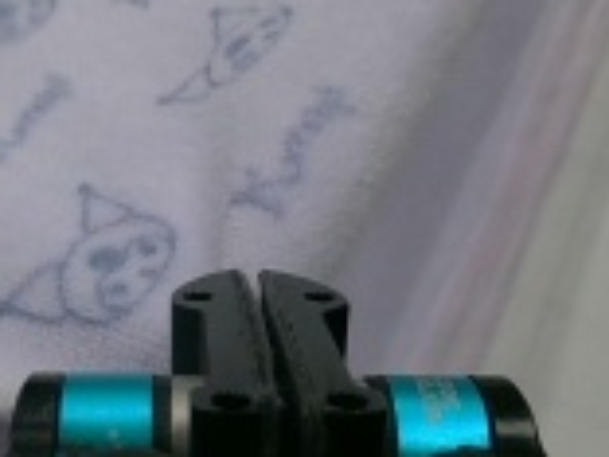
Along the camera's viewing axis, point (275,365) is 0.094 m out.
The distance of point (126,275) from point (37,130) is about 0.044 m.
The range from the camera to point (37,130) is 0.170 m.
